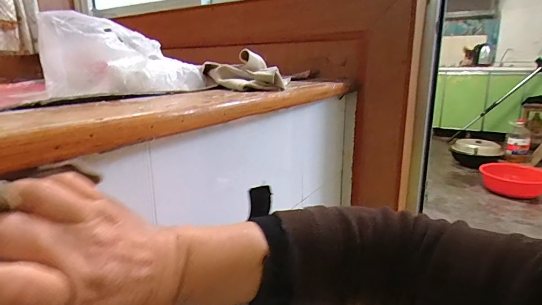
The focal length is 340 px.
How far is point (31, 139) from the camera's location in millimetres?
189

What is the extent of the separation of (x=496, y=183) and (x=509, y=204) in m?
0.173

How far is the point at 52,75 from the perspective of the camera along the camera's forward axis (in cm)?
41.8

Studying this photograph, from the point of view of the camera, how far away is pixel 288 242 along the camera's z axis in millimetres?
254

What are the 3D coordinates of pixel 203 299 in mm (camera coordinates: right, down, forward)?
(-47, 103, 242)

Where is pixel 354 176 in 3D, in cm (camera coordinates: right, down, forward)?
(18.2, 5.2, 74.8)

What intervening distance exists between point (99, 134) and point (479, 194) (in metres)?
2.598

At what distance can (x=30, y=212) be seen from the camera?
0.171 meters

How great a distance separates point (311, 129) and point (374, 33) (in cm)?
21.0

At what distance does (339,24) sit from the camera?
0.731 metres

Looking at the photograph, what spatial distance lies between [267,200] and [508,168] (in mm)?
2724

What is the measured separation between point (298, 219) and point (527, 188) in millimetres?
2606

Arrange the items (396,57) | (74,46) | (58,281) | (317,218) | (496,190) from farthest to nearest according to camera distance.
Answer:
(496,190)
(396,57)
(74,46)
(317,218)
(58,281)

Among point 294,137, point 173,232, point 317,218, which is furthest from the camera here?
point 294,137

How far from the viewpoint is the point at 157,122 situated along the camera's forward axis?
25.9 centimetres

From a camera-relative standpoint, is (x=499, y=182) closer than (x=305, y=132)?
No

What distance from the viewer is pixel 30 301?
0.500 ft

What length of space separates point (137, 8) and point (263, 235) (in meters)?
1.157

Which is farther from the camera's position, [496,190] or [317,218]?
[496,190]

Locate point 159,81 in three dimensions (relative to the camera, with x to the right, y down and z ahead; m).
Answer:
(-0.136, -0.087, 0.421)

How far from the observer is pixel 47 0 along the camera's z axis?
1313 mm

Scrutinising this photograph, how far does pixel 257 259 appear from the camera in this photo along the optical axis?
0.810 feet
